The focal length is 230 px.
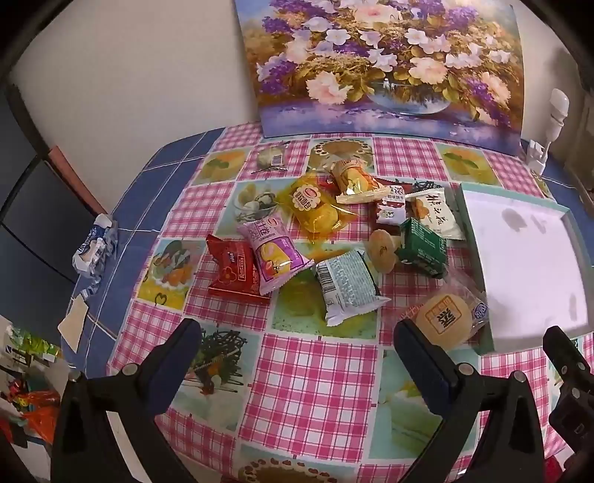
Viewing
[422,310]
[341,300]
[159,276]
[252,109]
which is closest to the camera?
[422,310]

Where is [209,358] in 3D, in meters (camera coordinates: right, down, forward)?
(-0.103, 0.122, 0.236)

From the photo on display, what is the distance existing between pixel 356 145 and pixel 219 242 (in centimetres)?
30.4

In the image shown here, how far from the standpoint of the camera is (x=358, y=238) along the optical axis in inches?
10.98

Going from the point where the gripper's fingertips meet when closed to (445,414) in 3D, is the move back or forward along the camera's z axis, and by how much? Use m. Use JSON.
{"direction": "back", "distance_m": 0.081}

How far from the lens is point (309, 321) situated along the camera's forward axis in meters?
0.24

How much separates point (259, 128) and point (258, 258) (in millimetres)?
408

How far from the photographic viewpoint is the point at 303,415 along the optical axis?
0.18m

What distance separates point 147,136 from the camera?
1.989 feet

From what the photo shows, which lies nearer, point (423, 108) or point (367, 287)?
point (367, 287)

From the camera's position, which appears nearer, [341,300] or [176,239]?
[341,300]

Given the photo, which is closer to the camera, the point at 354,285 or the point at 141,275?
the point at 354,285

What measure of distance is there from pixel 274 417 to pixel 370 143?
1.464ft

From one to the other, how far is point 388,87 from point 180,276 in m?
0.49

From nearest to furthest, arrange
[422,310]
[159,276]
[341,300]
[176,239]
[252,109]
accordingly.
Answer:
[422,310] < [341,300] < [159,276] < [176,239] < [252,109]

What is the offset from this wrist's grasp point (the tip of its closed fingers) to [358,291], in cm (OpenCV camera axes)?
(6.1, 0.1, 8.4)

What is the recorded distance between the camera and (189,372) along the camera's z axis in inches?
9.01

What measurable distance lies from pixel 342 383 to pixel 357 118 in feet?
1.46

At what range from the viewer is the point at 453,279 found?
0.707 ft

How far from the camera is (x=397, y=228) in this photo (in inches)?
10.27

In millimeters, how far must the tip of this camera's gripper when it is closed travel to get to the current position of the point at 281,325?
121

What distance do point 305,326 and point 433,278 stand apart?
15.7 cm

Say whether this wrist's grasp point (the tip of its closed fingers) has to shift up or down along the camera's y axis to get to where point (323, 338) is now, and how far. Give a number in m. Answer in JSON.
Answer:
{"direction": "down", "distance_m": 0.052}

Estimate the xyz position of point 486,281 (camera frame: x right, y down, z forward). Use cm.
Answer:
(23.1, 3.1, 20.5)

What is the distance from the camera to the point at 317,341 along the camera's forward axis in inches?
8.87

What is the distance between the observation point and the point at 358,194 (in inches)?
10.06

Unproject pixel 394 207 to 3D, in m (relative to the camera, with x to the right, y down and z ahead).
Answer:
(0.122, -0.060, 0.261)
